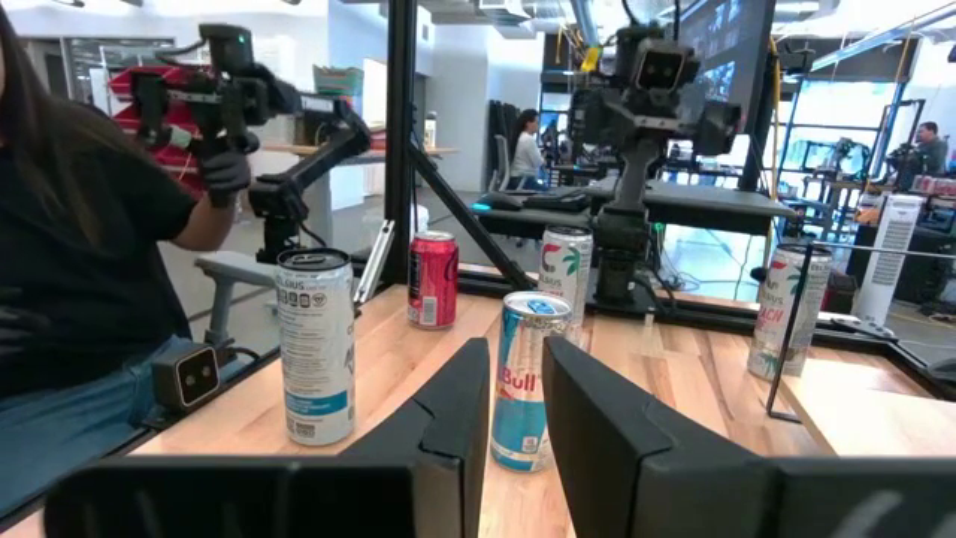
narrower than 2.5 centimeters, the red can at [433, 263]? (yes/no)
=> no
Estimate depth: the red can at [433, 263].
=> 60.0 centimeters
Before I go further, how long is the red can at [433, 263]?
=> 12.4 centimeters
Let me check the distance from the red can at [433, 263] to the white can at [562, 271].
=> 16.0 centimeters
